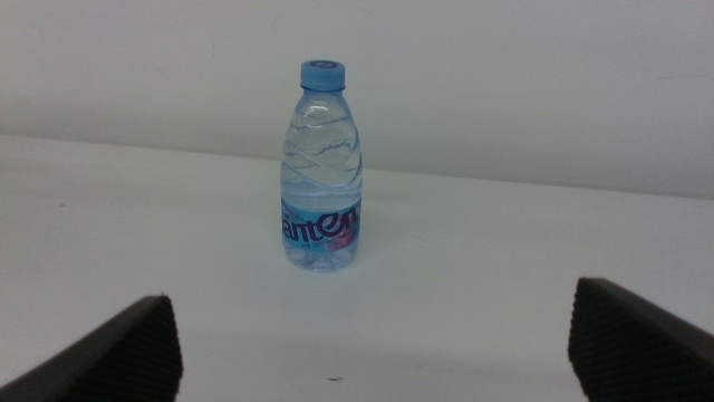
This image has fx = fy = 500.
How much more must the gripper move forward for its fingers to be level with the bottle? A rough figure will do.
Answer: 24 centimetres
distance left right from fingers to the bottle? A rough figure will do.
Answer: Left by 3 centimetres
